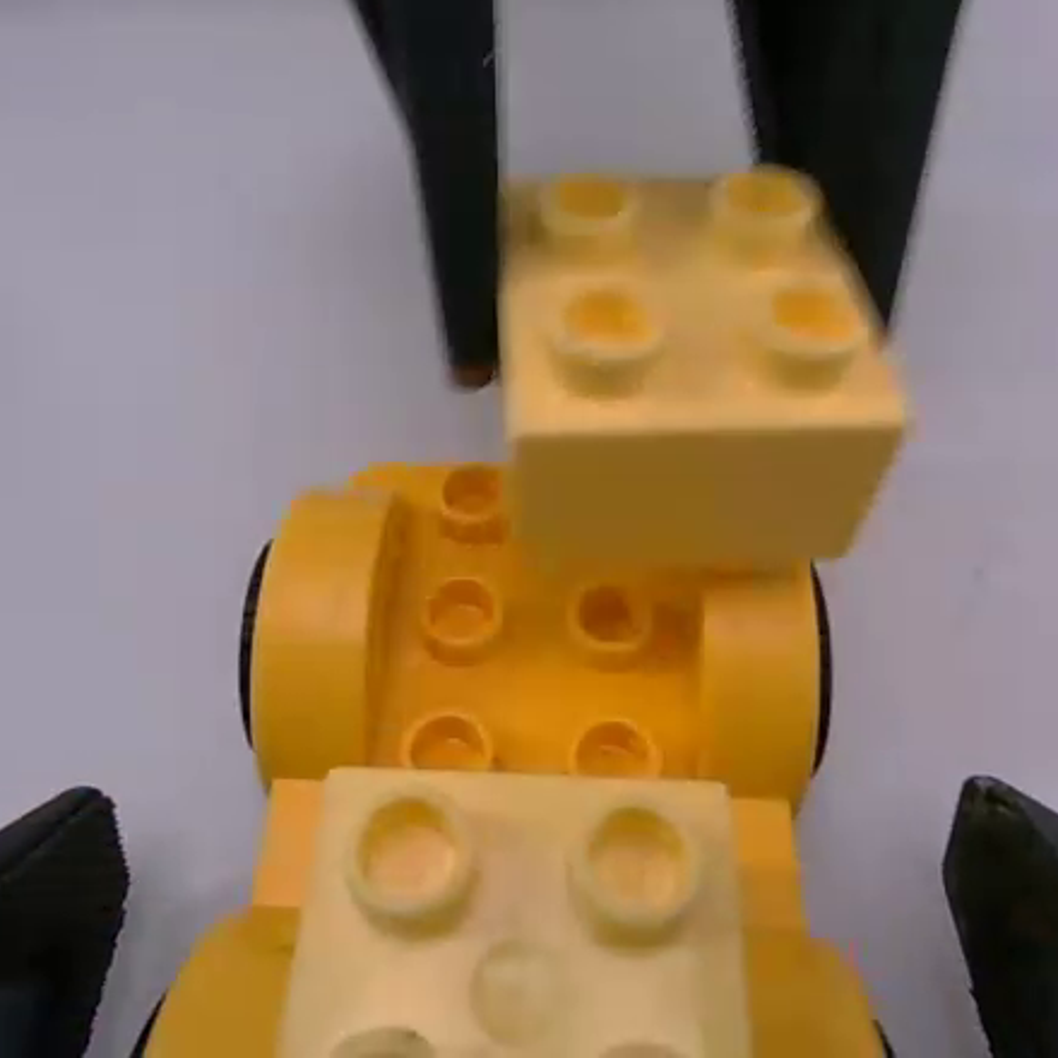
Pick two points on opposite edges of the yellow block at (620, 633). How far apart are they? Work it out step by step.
Real span: about 5.4 cm
Edges: (258, 615), (818, 643)
Span in the image = sqrt((818 - 258)^2 + (643 - 615)^2) = 561 px
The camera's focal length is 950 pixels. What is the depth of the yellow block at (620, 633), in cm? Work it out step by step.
Distance = focal length * real span / span in the image = 950 * 5.4 / 561 = 9.1 cm
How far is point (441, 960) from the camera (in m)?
0.063
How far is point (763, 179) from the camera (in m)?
0.089
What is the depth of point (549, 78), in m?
0.222
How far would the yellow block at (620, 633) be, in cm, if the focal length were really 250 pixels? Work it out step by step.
Distance = focal length * real span / span in the image = 250 * 5.4 / 561 = 2.4 cm
